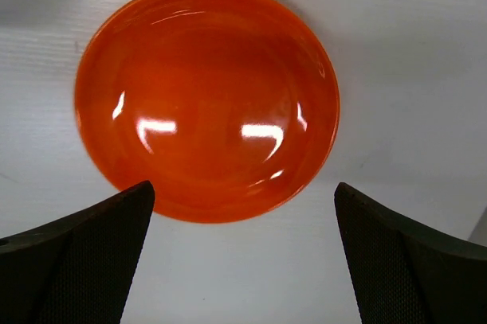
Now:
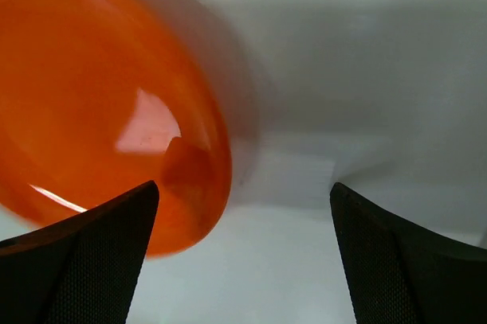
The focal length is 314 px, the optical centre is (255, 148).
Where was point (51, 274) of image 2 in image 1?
on the gripper
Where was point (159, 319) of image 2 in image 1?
[221, 317]
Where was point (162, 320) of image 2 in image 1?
[226, 317]
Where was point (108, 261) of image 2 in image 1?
on the gripper
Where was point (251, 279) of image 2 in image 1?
[334, 253]
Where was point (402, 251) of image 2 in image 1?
on the gripper
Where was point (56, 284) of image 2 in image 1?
on the gripper
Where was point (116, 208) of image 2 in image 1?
on the gripper
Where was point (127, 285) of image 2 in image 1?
on the gripper
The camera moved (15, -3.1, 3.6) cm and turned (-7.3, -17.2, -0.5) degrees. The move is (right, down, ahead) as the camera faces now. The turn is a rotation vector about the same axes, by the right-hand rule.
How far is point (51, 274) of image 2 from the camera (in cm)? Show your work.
Match in image 1: it moves with the camera, so can't triangulate
Depth by eye ≈ 7.2 cm
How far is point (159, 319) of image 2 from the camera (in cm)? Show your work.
Match in image 1: (221, 317)
Lens distortion: small
With the camera's turn undone = (221, 317) rotated by (7.3, 17.2, 0.5) degrees = (314, 270)
Shift in x = 314 - 159 = 155 px
Pixels from centre = 314 - 255 = 59 px
Depth = (focal length · move right - pixels from centre · move ahead) / shift = (314 · 15 - 59 · 3.6) / 155 = (4710 - 212.4) / 155 = 4497.6 / 155 = 29.0 cm
